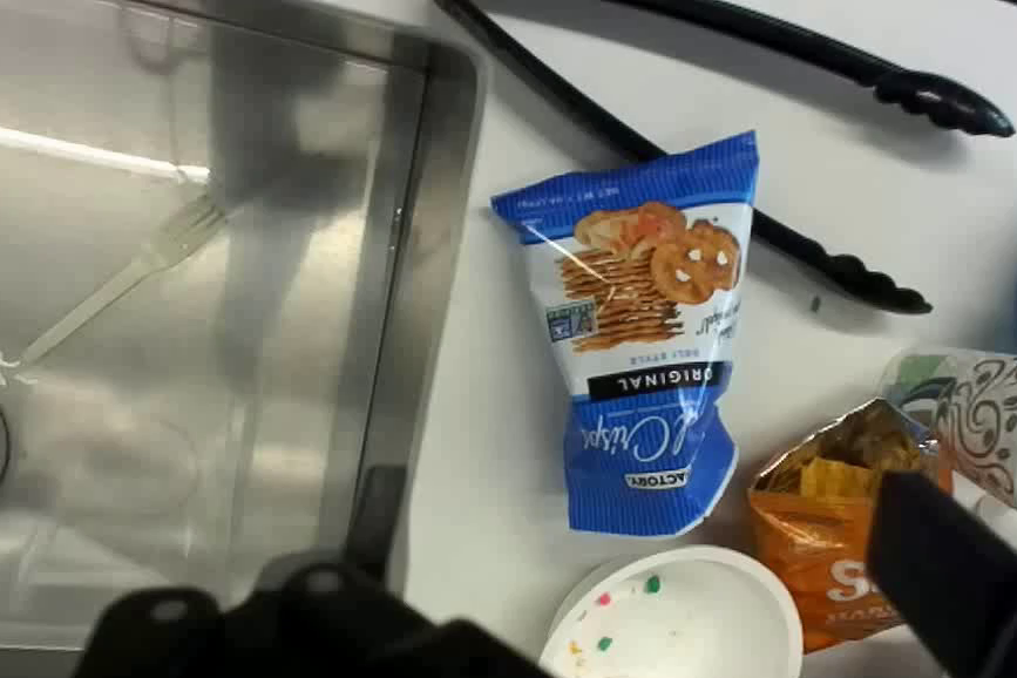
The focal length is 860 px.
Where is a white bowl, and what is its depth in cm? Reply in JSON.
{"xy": [675, 619], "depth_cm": 49.9}
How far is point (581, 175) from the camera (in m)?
0.392
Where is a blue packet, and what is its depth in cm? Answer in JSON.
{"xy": [634, 232], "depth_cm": 38.2}
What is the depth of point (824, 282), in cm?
46.2
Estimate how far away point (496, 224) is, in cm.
41.4
